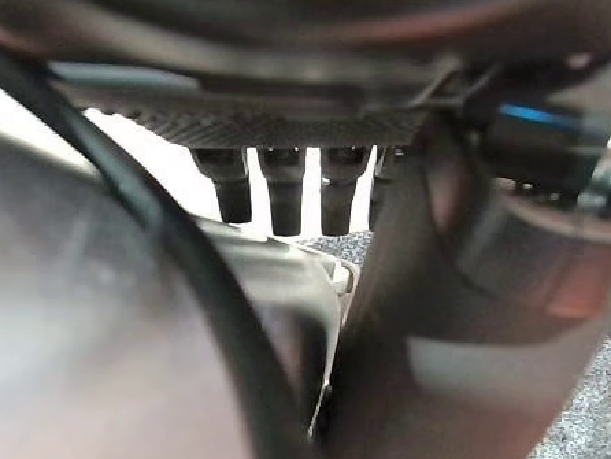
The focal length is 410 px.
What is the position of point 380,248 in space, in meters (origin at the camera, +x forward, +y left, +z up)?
(0.073, -0.013, -0.004)

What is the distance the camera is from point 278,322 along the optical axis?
0.272ft

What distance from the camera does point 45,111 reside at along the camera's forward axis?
0.218ft

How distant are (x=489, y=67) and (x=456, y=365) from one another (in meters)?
0.043

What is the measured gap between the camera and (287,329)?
84 millimetres

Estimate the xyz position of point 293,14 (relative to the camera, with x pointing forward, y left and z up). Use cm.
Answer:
(5.5, 0.1, 2.7)

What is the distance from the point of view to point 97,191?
6.7cm

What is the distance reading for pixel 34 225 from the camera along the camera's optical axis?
5.9 centimetres

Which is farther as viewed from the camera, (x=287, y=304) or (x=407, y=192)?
(x=287, y=304)

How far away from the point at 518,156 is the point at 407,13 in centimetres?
2.3

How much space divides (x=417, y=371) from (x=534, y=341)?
0.061 ft

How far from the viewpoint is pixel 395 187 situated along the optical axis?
0.072m

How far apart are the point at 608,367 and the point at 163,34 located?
60.8cm

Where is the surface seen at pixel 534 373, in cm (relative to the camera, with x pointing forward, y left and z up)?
(6.1, -3.5, -2.2)

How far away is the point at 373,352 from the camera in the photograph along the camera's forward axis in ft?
0.244

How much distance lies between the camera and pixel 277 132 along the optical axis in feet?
0.271

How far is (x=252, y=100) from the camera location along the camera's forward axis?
68 millimetres

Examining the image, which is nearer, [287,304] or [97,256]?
[97,256]

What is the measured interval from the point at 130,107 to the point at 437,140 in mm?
51

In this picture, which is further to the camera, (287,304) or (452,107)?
(287,304)
